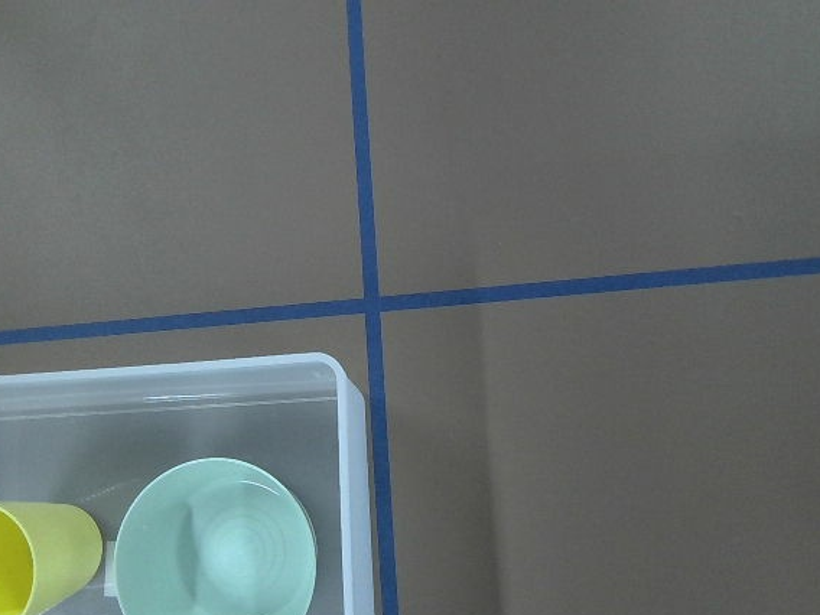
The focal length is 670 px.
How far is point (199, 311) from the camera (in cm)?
45.2
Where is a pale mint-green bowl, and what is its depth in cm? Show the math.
Pixel: (215, 549)
Opposite edges: (114, 567), (315, 567)
Size in pixels = 315 - 114 = 201 px
Physical size ≈ 11.7 cm
Depth = focal length × physical size / size in pixels = 670 × 11.7 / 201 = 39.0 cm
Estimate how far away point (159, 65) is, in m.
0.48
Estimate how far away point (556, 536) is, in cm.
40.4
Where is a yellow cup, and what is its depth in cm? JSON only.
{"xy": [10, 559], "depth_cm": 42.4}
